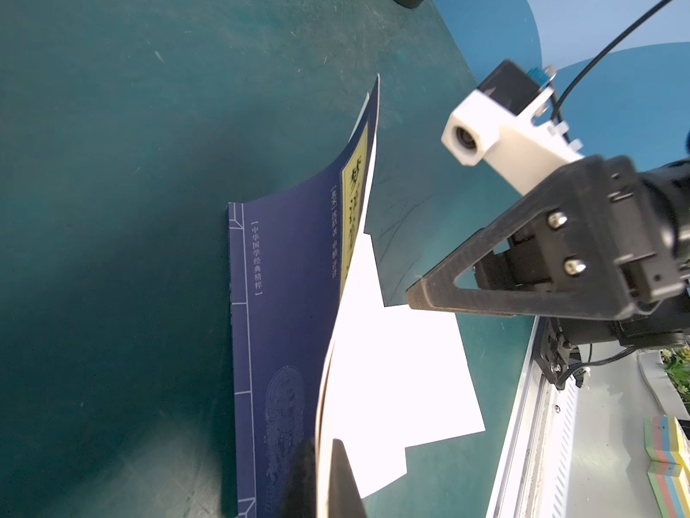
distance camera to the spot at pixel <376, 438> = 8 inches
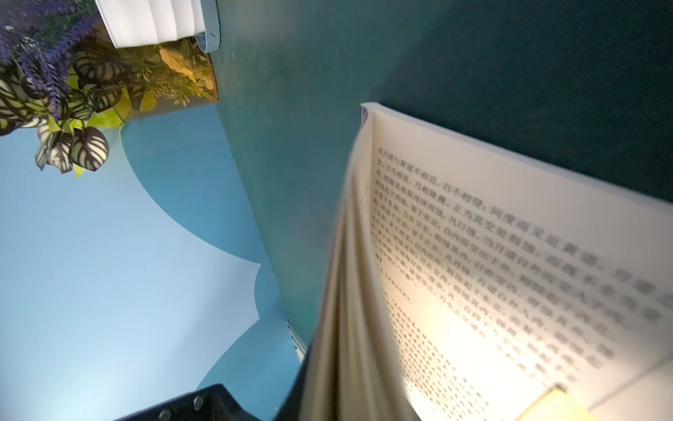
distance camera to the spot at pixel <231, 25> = 11 inches
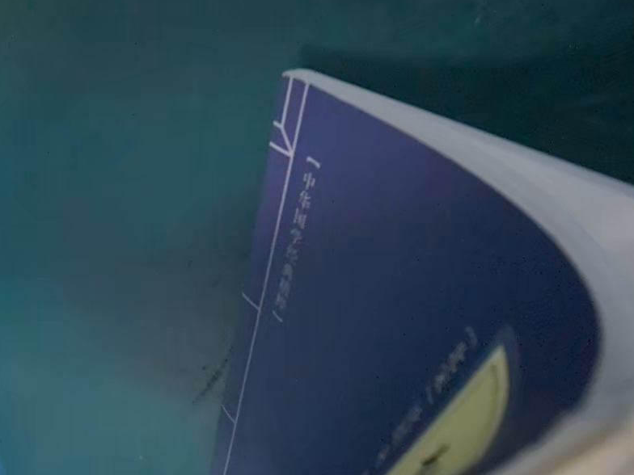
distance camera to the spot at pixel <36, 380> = 14 inches
